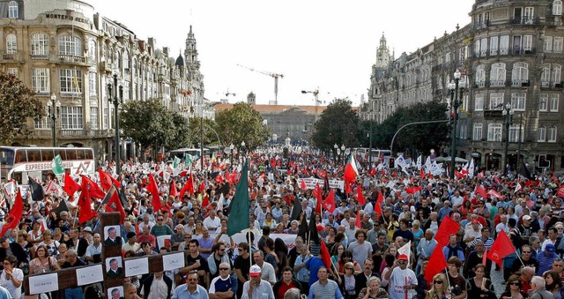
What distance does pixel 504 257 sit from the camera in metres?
10.2

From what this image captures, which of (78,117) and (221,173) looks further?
(78,117)

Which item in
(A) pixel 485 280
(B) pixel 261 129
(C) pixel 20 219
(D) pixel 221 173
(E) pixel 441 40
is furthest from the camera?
(B) pixel 261 129

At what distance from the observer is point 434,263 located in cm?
831

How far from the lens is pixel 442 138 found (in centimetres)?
5300

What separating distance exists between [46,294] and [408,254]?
592 centimetres

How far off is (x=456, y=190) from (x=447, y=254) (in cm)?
850

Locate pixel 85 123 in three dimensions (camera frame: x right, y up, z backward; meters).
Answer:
(-20.09, 2.62, -50.62)

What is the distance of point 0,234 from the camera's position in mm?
11211

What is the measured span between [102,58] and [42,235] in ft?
153

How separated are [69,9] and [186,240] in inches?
1797

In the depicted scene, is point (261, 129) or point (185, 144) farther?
point (261, 129)

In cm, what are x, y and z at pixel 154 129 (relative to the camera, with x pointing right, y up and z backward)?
(-1319, 210, -5119)

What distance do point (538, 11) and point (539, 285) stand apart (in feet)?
155

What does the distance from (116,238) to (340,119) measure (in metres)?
56.2

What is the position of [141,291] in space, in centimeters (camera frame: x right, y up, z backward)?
(-238, -240, -835)

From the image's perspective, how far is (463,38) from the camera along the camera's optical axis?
54219 mm

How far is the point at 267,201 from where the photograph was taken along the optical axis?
15984 millimetres

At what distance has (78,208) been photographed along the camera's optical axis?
1541 centimetres

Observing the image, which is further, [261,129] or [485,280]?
[261,129]

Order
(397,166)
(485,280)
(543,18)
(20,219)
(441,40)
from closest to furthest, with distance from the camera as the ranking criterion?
1. (485,280)
2. (20,219)
3. (397,166)
4. (543,18)
5. (441,40)

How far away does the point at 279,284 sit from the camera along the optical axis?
767 cm

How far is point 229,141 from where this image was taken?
239ft
